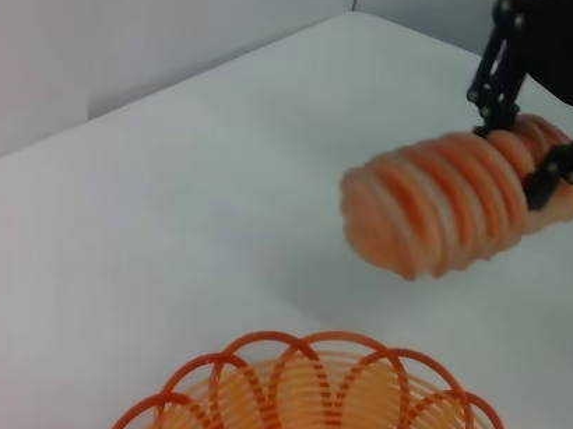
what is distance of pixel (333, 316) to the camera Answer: About 16.6 inches from the camera.
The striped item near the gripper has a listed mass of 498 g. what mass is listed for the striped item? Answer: The striped item's listed mass is 498 g.
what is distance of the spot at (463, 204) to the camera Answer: It's roughly 13.5 inches from the lens.
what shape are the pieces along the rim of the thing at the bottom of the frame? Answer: Overlapping loops or arches
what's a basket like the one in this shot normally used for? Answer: Holding or serving food and small items
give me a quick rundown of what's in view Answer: An orange woven basket with a looped rim sits at the bottom of the frame, partly cut off. Above it on the right is a blurry orange-and-pale striped item that looks like food, next to dark gripper parts. The background is a plain whitish surface.
